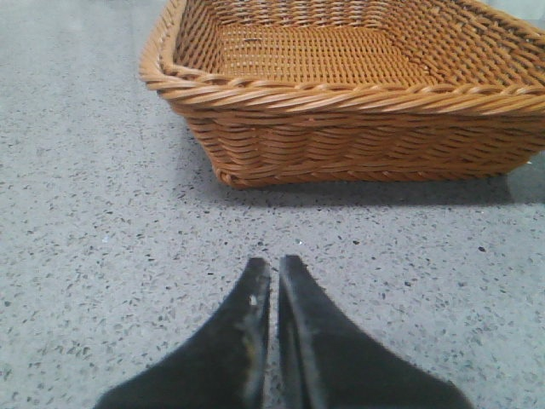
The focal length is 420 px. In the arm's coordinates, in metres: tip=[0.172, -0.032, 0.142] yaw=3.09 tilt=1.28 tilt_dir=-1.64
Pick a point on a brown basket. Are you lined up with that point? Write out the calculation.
Brown basket: at (292, 89)
Spot straight below the gripper: (259, 381)
Error right in the picture ≈ 0.006 m
Error up in the picture ≈ 0.085 m
Picture right, in the arm's axes = (cos(yaw), sin(yaw)) = (cos(3.09), sin(3.09)) = (-0.999, 0.052)
Picture up, in the arm's axes = (-sin(yaw), cos(yaw)) = (-0.052, -0.999)
Move = error right * picture right + error up * picture up = 0.006 * (-0.999, 0.052) + 0.085 * (-0.052, -0.999) = (-0.010, -0.085) m
New position = tip + move = (0.172, -0.032) + (-0.010, -0.085) = (0.162, -0.117) m
Distance to move = sqrt((-0.010)^2 + (-0.085)^2) = 0.086 m
Lined up (within 0.02 m)? 0.086 >= 0.02, so no
